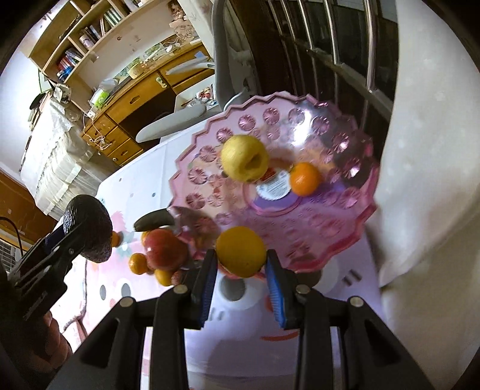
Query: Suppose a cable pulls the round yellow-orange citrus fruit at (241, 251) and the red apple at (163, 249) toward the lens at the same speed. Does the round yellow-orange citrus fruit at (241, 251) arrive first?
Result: yes
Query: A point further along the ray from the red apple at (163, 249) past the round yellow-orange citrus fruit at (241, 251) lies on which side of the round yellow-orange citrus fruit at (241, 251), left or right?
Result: right
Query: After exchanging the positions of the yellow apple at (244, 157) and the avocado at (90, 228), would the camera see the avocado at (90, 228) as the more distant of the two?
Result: yes
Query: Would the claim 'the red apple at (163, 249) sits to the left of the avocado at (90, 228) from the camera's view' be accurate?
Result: no
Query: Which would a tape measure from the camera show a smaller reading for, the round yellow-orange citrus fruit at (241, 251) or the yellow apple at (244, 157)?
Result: the round yellow-orange citrus fruit
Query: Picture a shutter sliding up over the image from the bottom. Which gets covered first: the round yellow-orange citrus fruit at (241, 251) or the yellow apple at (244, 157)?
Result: the round yellow-orange citrus fruit
